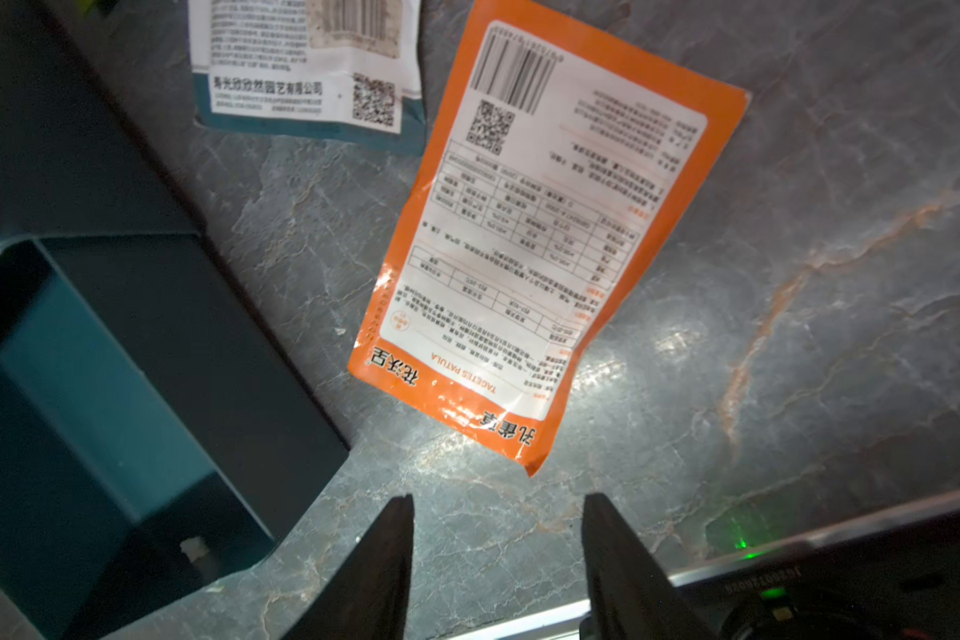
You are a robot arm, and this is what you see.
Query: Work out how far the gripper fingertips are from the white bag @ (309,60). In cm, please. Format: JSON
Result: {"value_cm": 17.5}
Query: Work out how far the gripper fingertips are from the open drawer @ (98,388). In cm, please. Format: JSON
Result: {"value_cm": 28.9}
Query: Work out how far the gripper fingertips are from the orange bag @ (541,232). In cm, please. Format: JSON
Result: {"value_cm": 10.8}
